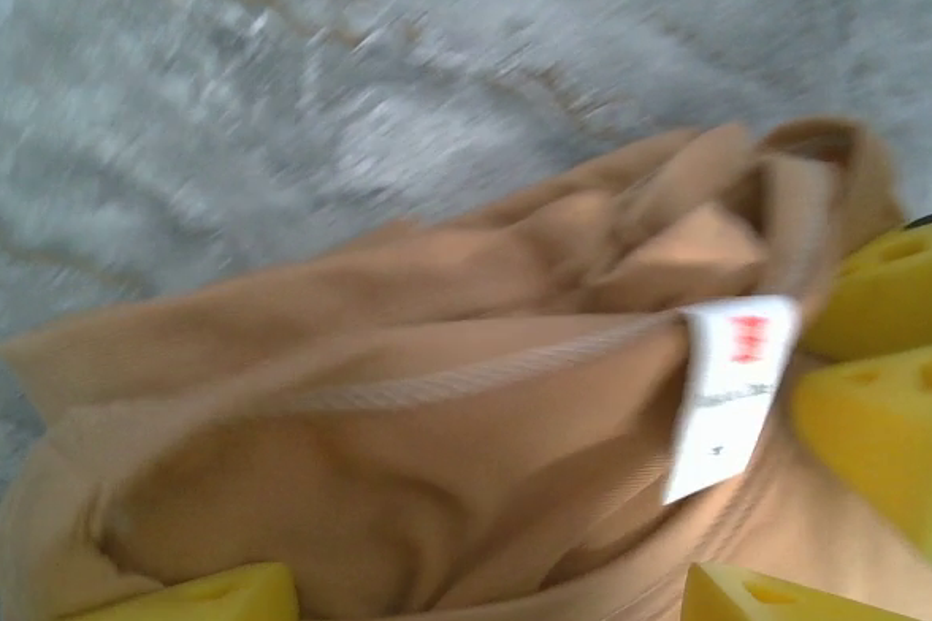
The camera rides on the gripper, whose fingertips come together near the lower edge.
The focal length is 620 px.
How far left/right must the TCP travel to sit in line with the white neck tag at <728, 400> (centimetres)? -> Maybe 4.0 centimetres to the right.
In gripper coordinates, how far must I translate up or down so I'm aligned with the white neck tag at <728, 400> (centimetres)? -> Move 2.1 centimetres up.
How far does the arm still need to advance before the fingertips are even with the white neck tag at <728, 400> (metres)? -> 0.024 metres more.
